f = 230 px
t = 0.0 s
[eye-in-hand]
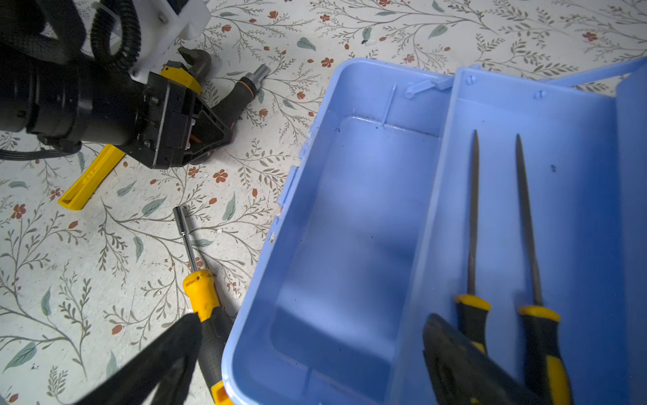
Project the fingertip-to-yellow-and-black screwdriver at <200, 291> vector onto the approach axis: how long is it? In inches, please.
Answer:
roughly 3.5 inches
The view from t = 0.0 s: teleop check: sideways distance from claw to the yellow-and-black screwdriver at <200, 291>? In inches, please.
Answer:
3.9 inches left
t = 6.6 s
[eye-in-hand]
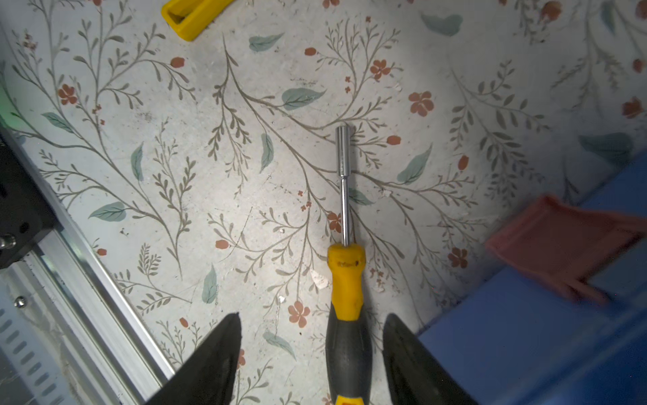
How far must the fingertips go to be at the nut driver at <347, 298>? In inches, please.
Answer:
roughly 2.3 inches
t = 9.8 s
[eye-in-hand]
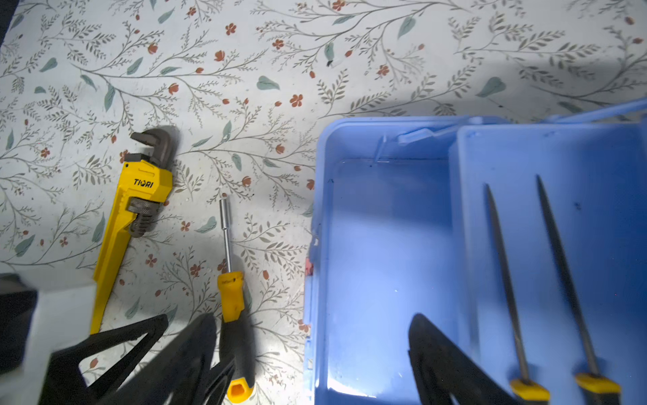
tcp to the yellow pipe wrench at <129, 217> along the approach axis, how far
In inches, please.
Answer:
roughly 6.3 inches
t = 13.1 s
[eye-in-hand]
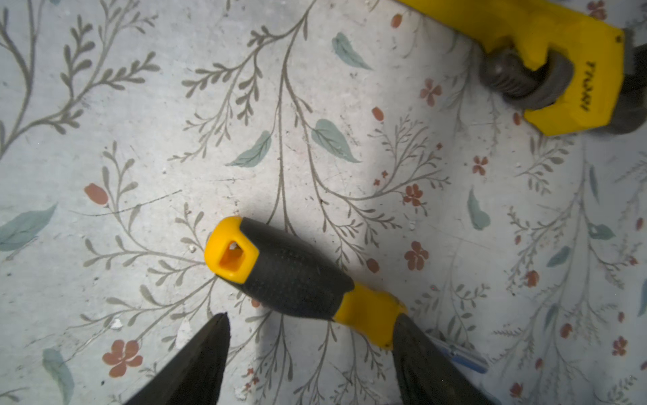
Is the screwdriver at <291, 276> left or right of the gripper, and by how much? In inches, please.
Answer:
0.3 inches left
